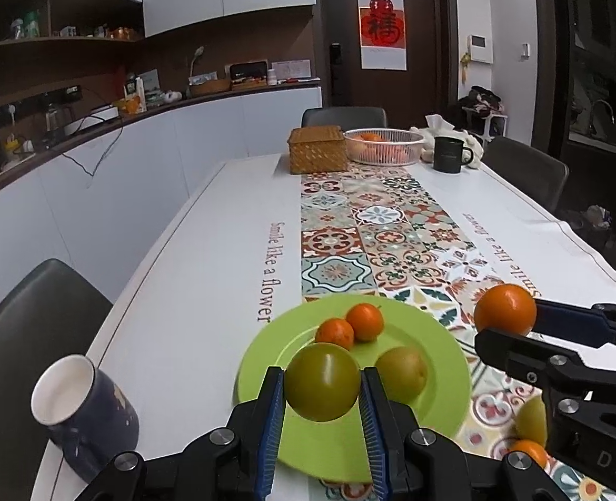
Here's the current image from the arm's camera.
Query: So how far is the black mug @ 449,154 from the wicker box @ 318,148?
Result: 0.369 m
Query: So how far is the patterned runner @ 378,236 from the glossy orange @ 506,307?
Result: 0.418 m
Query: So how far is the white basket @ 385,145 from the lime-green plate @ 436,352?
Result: 0.700 m
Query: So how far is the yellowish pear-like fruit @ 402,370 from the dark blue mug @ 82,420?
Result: 0.269 m
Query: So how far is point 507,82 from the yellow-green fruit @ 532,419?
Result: 2.298 m
